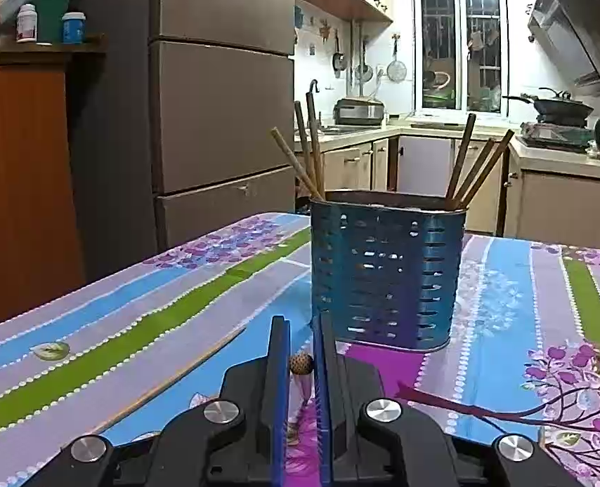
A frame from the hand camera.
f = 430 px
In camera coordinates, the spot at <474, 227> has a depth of 294.7 cm.
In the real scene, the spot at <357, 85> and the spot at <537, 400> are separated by 338.2 cm, point to point.
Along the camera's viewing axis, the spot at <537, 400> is 30.6 cm out.
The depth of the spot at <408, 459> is 6.8 cm.
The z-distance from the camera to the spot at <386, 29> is 315.0 cm.
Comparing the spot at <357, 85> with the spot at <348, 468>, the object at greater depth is the spot at <357, 85>.
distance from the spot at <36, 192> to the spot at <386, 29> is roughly 309.0 cm
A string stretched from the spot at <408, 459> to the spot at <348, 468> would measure 1.1 cm.
